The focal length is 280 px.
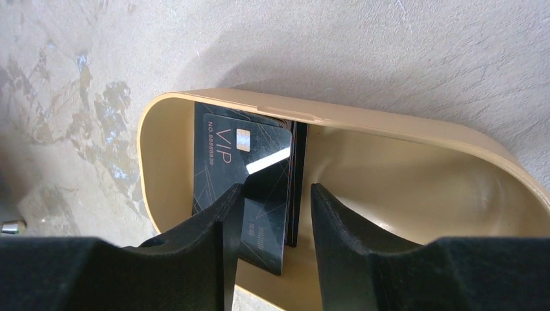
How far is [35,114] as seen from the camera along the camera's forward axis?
31.1cm

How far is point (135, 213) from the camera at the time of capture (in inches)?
10.54

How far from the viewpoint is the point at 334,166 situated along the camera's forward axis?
14.9 centimetres

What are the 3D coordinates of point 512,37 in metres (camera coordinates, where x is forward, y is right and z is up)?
(0.103, 0.086, 0.045)

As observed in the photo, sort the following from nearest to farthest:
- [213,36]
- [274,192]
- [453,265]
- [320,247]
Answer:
1. [453,265]
2. [320,247]
3. [274,192]
4. [213,36]

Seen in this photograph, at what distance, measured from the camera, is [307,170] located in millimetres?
158

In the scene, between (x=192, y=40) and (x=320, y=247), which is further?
(x=192, y=40)

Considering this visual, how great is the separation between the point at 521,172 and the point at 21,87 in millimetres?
433

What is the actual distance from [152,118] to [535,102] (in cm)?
17.3

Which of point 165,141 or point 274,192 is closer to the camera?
point 274,192

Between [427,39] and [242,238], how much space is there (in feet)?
0.440

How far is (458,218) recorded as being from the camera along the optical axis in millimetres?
126

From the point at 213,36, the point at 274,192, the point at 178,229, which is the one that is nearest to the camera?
the point at 178,229

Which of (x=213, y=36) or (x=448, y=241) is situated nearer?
(x=448, y=241)

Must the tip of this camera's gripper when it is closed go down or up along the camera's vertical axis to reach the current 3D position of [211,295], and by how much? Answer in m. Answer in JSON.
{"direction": "down", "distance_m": 0.022}

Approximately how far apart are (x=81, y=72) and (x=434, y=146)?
28.1 cm

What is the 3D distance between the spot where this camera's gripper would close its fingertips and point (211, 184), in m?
0.040

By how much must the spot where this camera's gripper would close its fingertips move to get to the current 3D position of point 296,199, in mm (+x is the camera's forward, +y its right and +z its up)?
(6, 11, -6)

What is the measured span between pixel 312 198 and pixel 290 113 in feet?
0.166

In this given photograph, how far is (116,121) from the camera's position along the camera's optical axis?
0.787 ft

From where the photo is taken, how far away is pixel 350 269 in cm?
6.6

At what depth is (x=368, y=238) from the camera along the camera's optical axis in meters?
0.078

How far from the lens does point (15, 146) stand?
14.54 inches

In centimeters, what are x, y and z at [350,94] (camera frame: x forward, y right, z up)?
(13.7, 3.4, 3.2)

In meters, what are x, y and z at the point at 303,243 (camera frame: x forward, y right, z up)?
(0.173, 0.014, -0.051)

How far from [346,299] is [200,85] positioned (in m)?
0.155

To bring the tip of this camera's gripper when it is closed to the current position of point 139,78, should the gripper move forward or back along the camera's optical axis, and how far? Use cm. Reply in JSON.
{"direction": "forward", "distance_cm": 6.0}
